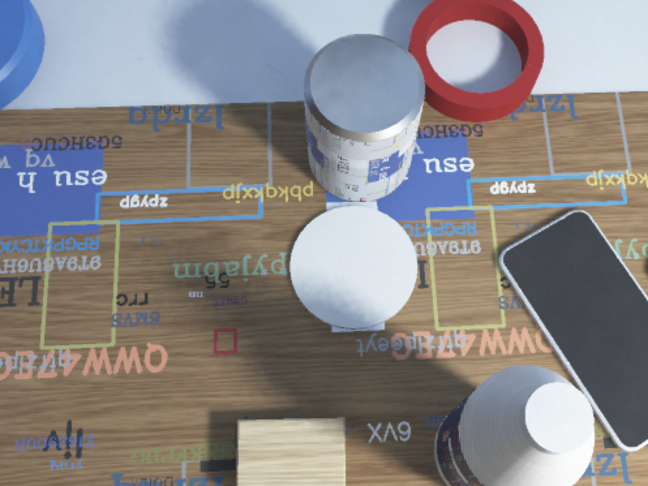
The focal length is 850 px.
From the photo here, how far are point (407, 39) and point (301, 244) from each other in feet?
0.605

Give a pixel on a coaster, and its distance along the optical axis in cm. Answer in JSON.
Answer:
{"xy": [353, 267], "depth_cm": 58.4}

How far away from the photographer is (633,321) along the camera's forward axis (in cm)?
56.6

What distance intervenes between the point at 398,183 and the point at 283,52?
140 mm

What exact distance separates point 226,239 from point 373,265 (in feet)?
0.342

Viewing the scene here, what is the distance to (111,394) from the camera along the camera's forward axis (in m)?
0.565

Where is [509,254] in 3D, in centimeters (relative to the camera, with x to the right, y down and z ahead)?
(12.8, 0.8, 58.1)

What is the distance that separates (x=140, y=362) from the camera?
1.872 ft

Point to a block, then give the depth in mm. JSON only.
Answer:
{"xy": [291, 455], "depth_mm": 528}

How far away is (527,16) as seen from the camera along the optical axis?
62.1 centimetres

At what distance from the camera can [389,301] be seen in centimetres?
57.7

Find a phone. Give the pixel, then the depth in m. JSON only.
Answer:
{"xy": [604, 330], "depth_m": 0.564}

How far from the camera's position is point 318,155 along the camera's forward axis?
556 millimetres

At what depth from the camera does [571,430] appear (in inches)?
14.19

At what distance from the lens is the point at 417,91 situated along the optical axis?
0.507 metres

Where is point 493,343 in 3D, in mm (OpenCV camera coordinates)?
(115, 68, 571)
